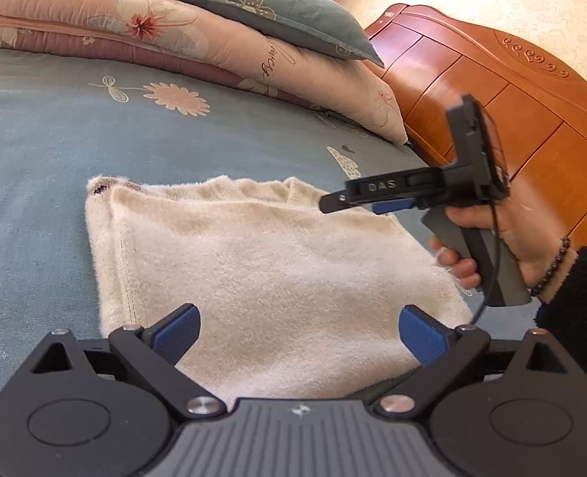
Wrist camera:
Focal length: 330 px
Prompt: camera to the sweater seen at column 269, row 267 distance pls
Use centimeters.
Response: It's about 32.8 centimeters away.

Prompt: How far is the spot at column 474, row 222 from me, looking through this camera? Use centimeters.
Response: The spot at column 474, row 222 sits about 24.6 centimeters away.

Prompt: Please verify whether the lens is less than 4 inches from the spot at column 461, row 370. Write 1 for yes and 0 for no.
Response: 1

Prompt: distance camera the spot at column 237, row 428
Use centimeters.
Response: It's 5.4 centimeters away.

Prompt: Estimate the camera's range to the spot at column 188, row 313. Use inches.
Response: 4.9 inches or so.

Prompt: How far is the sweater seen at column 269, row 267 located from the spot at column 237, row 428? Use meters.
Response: approx 0.275 meters

